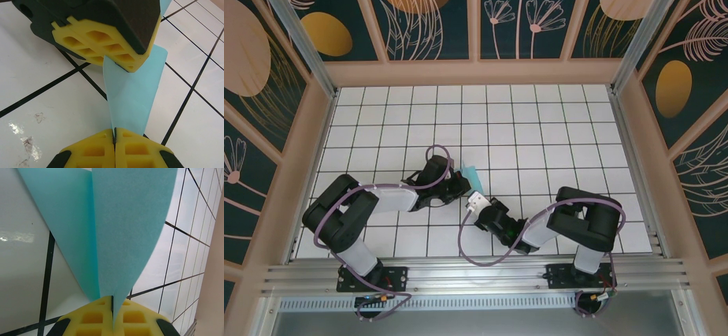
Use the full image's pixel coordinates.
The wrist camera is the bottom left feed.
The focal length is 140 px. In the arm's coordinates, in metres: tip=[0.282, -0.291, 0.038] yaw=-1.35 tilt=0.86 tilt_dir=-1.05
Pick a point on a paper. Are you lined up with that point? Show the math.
Paper: pixel (122, 220)
Spot straight below the gripper: (86, 289)
Offset right in the picture: about 0.004 m
Offset up in the picture: about 0.054 m
Picture right, in the arm's axes = (cos(yaw), sin(yaw)) = (cos(-1.35), sin(-1.35)) = (0.219, -0.976)
Picture up, in the arm's axes = (-sin(yaw), cos(yaw)) = (0.976, 0.219)
Move = offset right * picture right + offset up * picture up = 0.004 * (0.219, -0.976) + 0.054 * (0.976, 0.219) = (0.054, 0.008) m
New position = tip + move = (0.282, -0.291) + (0.054, 0.008) = (0.336, -0.283) m
Length of the move = sqrt(0.054^2 + 0.008^2) = 0.055 m
Lined up (within 0.02 m)? 0.055 >= 0.02, so no
